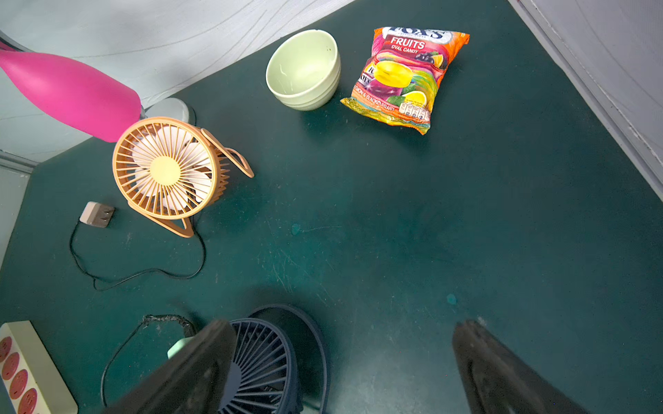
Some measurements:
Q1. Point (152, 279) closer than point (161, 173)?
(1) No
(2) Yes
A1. 1

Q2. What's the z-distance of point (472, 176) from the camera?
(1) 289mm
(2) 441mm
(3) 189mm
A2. 1

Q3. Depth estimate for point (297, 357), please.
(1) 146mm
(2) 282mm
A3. 2

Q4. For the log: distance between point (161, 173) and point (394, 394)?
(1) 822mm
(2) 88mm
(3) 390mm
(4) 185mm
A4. 3

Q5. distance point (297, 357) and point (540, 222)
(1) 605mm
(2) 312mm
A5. 2

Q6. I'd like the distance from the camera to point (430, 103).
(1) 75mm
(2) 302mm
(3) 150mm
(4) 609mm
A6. 2

